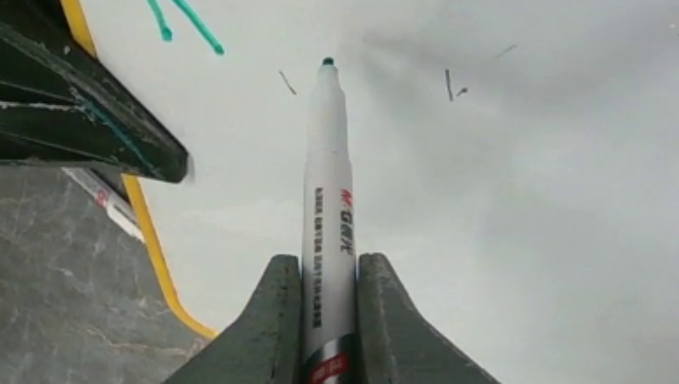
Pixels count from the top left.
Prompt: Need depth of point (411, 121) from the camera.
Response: Its depth is about 20.2 centimeters.

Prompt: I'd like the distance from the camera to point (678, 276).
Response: Roughly 20.7 centimeters from the viewpoint.

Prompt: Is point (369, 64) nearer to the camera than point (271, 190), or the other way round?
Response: Point (369, 64).

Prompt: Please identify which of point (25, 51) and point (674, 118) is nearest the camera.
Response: Point (674, 118) sits closer.

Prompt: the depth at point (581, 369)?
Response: About 24.9 centimeters.

